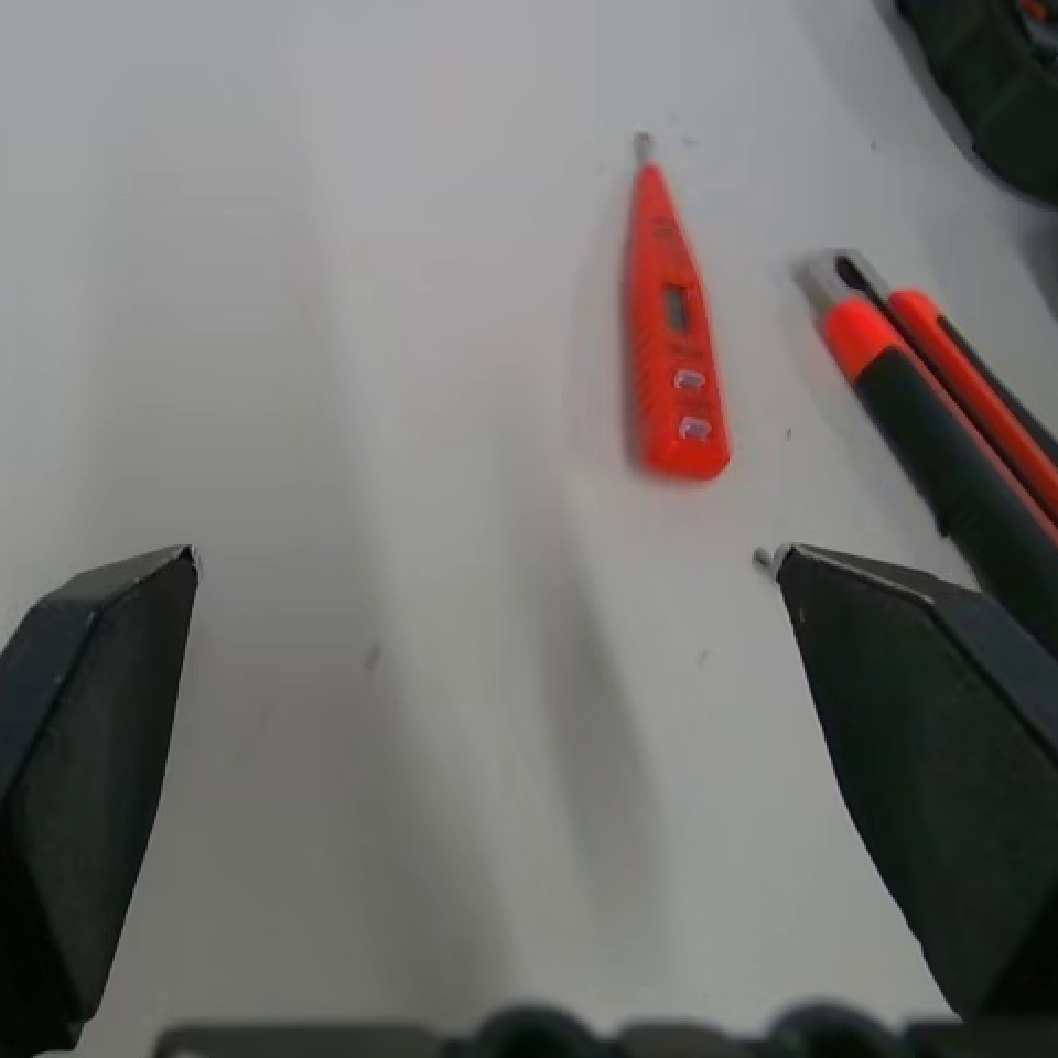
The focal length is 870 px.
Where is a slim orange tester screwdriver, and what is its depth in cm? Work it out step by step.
Location: (677, 406)
Opposite edges: (629, 309), (704, 304)
Size in pixels = √((704 − 629)² + (309 − 304)²) = 75 px
True size ≈ 1.5 cm
Depth = focal length × true size ÷ size in pixels = 870 × 1.5 ÷ 75 = 17.4 cm
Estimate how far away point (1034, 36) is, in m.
0.23
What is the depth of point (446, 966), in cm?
11.7
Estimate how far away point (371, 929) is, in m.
0.12
